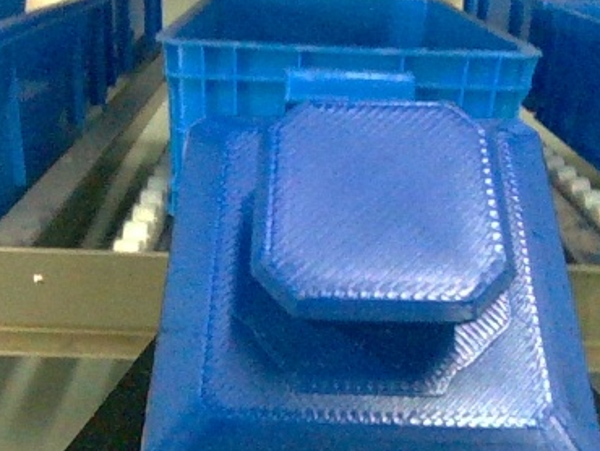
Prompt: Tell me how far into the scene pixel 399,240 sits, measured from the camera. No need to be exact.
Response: It's 0.06 meters away.

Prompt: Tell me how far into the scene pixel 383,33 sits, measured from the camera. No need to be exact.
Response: It's 0.92 meters away.

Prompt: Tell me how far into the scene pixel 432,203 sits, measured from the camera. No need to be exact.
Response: It's 0.06 meters away.

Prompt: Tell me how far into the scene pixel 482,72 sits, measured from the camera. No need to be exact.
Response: It's 0.53 meters away.

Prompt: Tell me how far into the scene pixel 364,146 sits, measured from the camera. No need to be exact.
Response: It's 0.07 meters away.

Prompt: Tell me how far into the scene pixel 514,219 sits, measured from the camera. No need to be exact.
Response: It's 0.07 meters away.

